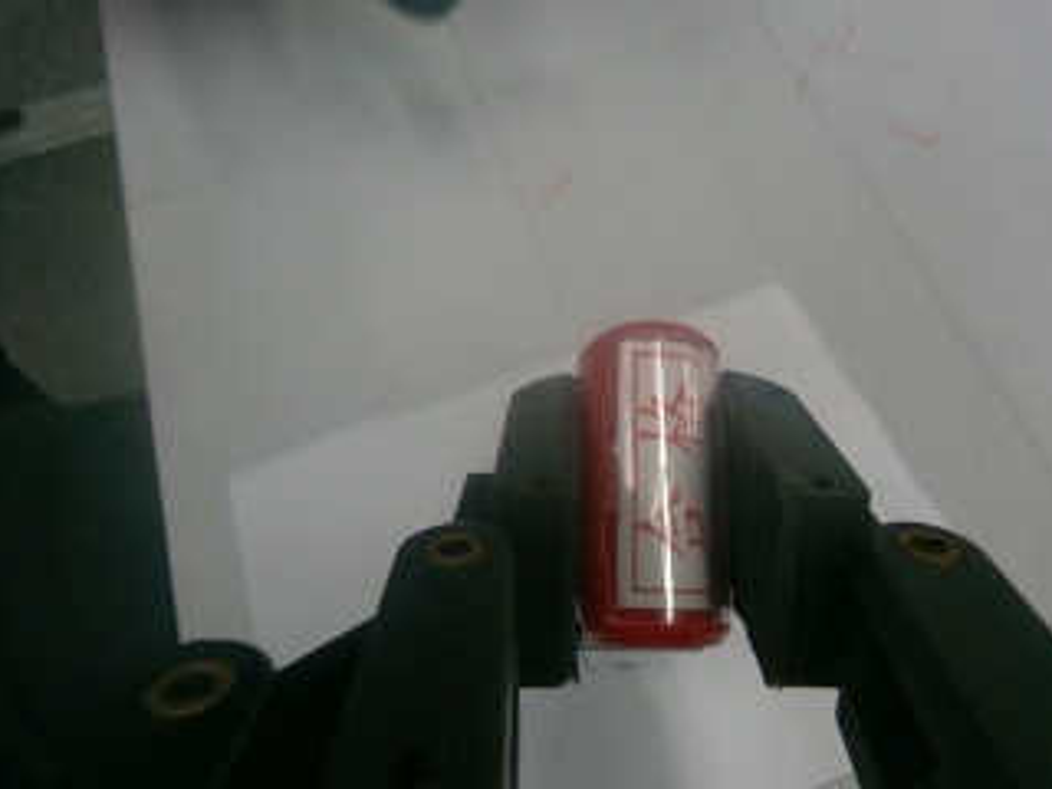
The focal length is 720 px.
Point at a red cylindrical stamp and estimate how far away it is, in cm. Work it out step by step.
Position in the image: (655, 583)
Edge pixels: (654, 323), (654, 645)
Size in the image = 645 - 323 = 322 px
Real size ~ 4.1 cm
Distance from the camera = focal length * real size / size in the image = 720 * 4.1 / 322 = 9.2 cm
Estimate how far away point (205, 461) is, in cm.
17.1
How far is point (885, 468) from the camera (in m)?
0.17
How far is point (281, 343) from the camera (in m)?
0.18
